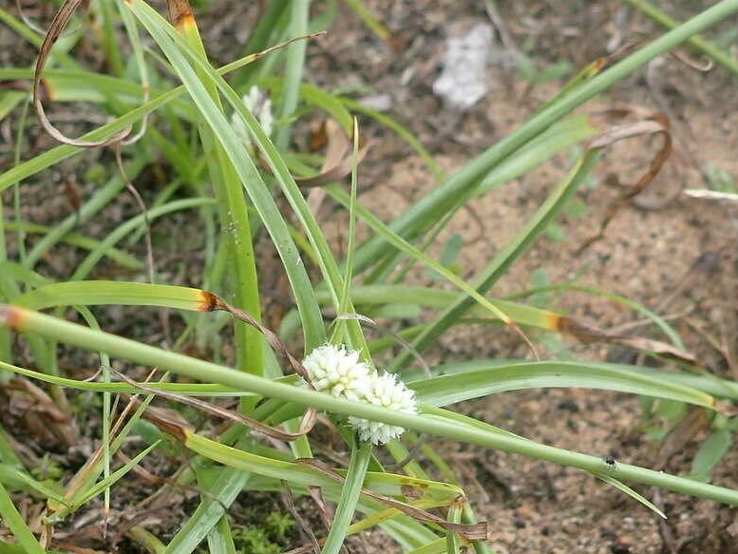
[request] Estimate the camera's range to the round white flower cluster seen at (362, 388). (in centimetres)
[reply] 18.3 cm
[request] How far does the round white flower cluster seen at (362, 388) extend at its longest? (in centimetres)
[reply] 1.8 cm
